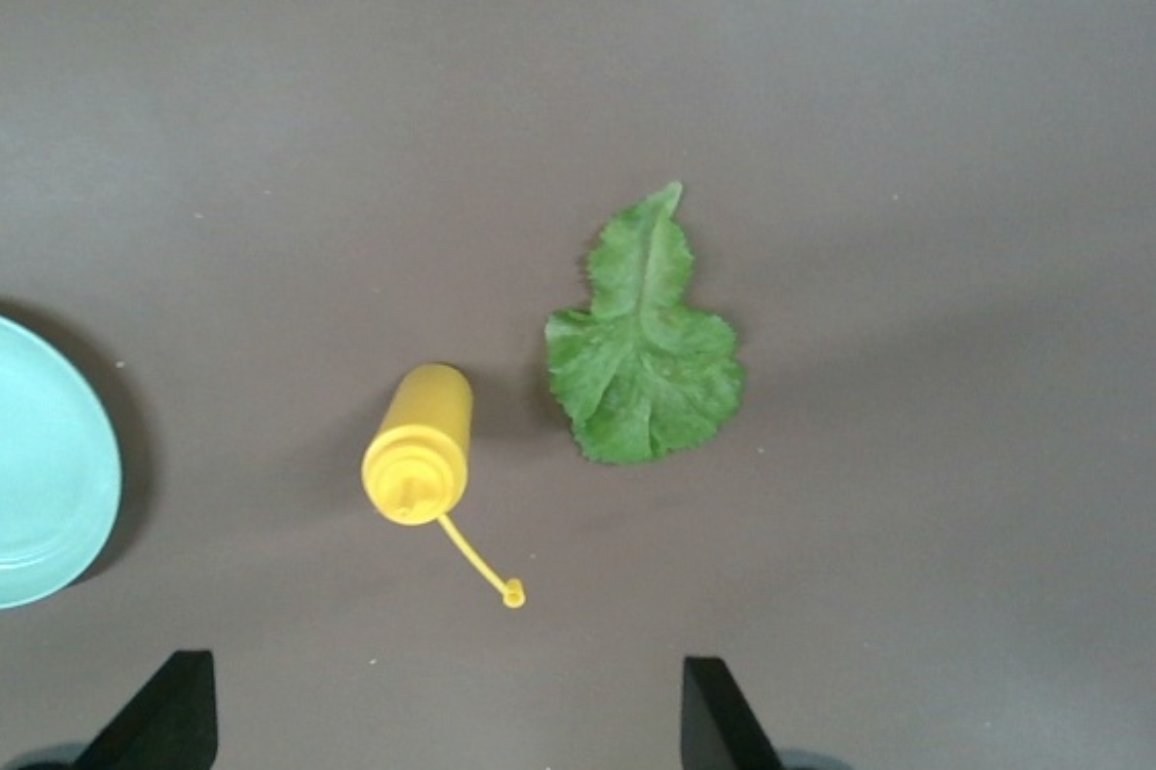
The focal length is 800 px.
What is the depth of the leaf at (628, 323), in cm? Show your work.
Actual span ≈ 14.1 cm
Edge pixels: (599, 243), (676, 451)
Span in the image = √((676 − 599)² + (451 − 243)²) = 222 px
Depth = focal length × actual span ÷ span in the image = 800 × 14.1 ÷ 222 = 50.8 cm
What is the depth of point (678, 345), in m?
0.47
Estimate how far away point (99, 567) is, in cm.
52.2
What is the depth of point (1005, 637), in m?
0.55
